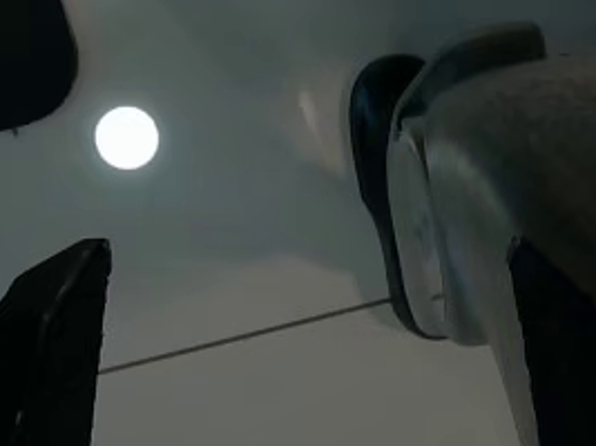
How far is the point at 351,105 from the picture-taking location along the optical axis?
1.840 ft

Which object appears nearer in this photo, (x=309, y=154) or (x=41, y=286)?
(x=41, y=286)

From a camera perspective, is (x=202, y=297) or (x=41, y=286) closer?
(x=41, y=286)

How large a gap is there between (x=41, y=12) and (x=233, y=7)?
0.387 feet

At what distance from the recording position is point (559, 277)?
10.0 centimetres

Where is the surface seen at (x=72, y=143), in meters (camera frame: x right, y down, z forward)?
(-0.145, -0.050, 0.554)

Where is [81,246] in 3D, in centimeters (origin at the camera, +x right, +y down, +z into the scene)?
(-2.5, 0.3, 10.2)

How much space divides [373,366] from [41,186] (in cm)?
25.4

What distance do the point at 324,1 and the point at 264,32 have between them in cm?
4.2

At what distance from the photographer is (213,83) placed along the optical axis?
55.5 centimetres

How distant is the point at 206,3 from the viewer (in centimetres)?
53.9

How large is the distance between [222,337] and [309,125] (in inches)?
6.09

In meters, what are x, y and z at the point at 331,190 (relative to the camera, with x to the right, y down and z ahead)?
(0.020, -0.021, 0.584)

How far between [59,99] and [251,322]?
195 mm

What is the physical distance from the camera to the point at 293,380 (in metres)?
0.611

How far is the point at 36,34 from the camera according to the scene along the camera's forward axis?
528 millimetres

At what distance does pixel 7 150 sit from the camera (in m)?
0.550

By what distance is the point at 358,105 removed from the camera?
1.808 feet

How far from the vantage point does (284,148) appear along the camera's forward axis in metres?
0.572

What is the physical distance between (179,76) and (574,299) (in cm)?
47.9
